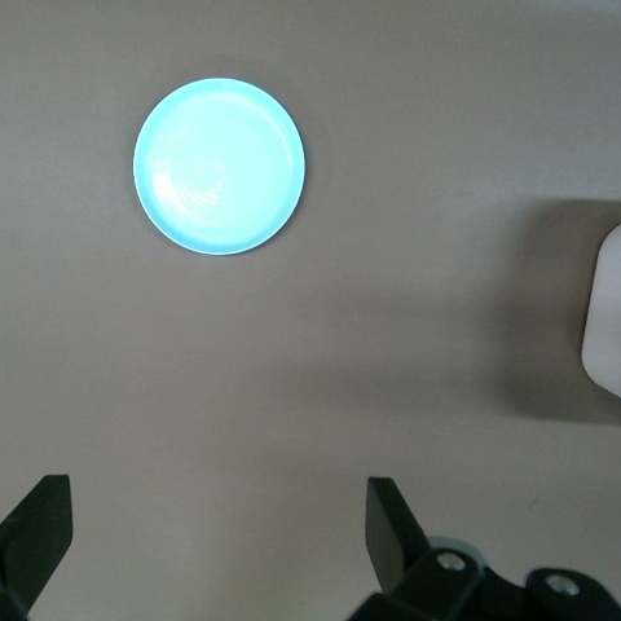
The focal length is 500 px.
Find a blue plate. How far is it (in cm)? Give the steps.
Pixel: (217, 155)
Edge pixels: (219, 79), (219, 254)
Size in the image = 254 - 79 = 175 px
Actual size ≈ 18.5 cm
Depth = focal length * actual size / size in the image = 500 * 18.5 / 175 = 52.9 cm
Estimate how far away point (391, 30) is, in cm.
53.0
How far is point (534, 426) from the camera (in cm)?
59.4
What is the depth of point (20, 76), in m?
0.549
